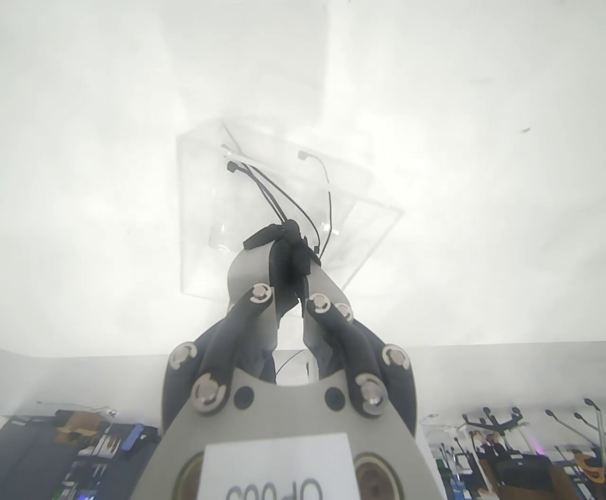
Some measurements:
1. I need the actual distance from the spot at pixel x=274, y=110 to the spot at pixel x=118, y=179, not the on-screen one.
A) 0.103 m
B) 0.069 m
A) 0.103 m
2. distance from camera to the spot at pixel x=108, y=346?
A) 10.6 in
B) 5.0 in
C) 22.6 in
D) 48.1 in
A) 10.6 in
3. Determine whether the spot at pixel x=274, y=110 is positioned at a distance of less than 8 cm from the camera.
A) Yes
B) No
B) No
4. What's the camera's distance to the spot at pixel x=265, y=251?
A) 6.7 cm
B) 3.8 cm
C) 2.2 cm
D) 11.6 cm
D) 11.6 cm
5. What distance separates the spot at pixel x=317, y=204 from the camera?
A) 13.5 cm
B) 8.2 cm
A) 13.5 cm
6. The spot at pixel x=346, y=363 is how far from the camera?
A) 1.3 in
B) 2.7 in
B) 2.7 in
